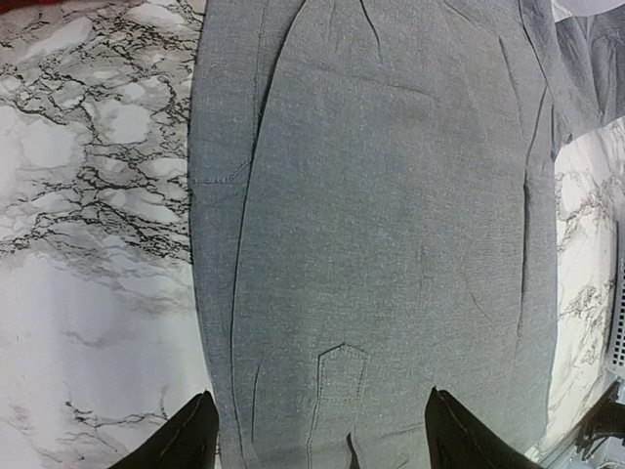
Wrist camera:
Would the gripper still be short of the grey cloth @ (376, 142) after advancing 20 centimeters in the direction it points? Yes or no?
no
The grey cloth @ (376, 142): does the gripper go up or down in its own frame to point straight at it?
up
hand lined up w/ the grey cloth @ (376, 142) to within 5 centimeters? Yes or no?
no
